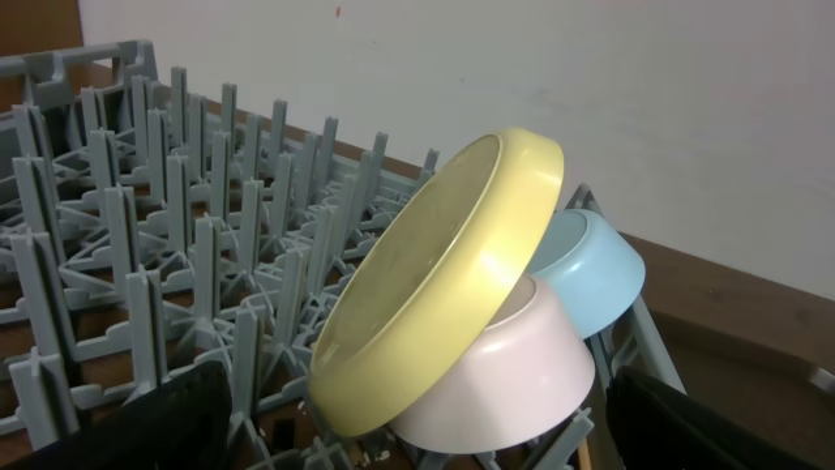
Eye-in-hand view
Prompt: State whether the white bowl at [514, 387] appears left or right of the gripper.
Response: right

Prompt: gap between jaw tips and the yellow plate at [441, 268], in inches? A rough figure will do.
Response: 2 inches

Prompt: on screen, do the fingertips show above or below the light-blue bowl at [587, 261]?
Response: below

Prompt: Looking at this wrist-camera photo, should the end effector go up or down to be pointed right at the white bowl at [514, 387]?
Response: down

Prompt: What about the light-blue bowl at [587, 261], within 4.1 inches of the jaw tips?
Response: no

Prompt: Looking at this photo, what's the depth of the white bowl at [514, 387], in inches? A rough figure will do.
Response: 7 inches

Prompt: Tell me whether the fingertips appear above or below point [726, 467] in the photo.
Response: above

